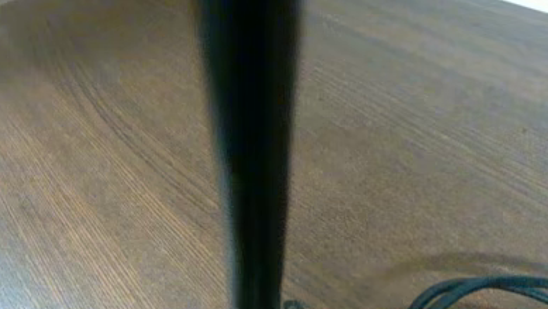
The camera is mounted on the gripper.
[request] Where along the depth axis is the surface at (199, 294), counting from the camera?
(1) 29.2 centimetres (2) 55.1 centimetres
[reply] (1)
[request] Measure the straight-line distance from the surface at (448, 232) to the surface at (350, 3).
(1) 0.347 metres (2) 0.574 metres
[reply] (1)
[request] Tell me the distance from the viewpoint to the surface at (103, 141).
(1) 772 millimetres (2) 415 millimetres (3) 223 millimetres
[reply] (2)
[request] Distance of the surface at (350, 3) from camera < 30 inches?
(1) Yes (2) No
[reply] (1)
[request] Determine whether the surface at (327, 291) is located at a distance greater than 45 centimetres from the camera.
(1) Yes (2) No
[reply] (2)
